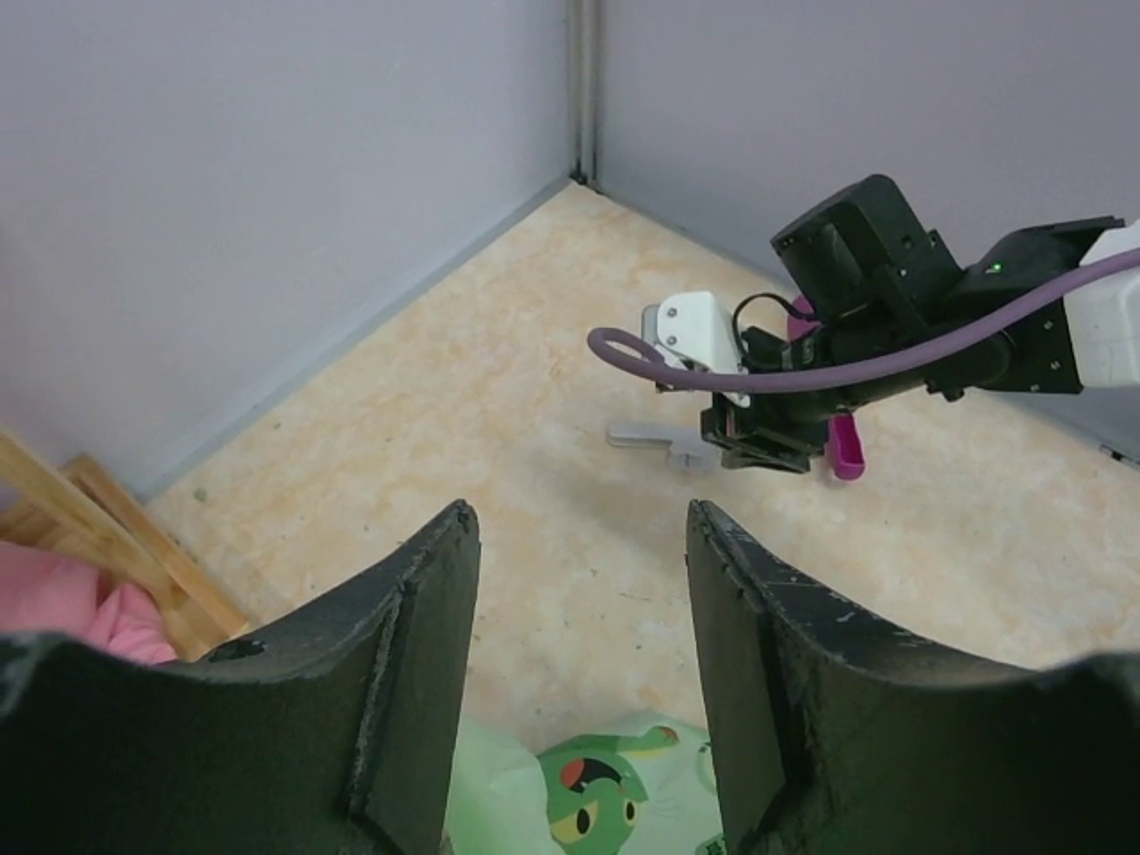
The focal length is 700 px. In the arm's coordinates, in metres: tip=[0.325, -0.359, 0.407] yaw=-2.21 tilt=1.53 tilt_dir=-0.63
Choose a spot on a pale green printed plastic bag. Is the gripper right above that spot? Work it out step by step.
Pale green printed plastic bag: pixel (627, 788)
Where the gripper would land: (597, 779)
Offset right in the image ≈ 0.015 m
Offset up in the image ≈ -0.004 m
Image right, in the arm's axes = (cos(yaw), sin(yaw)) = (cos(-2.21), sin(-2.21)) = (-0.597, -0.803)
Image up, in the arm's axes = (-sin(yaw), cos(yaw)) = (0.803, -0.597)
Move = offset right × image right + offset up × image up = 0.015 × (-0.597, -0.803) + (-0.004) × (0.803, -0.597) = (-0.012, -0.010) m
New position = tip + move = (0.325, -0.359) + (-0.012, -0.010) = (0.313, -0.369) m
Distance to move = √((-0.012)² + (-0.010)²) = 0.016 m
Lined up (within 0.02 m)? 0.016 < 0.02, so yes
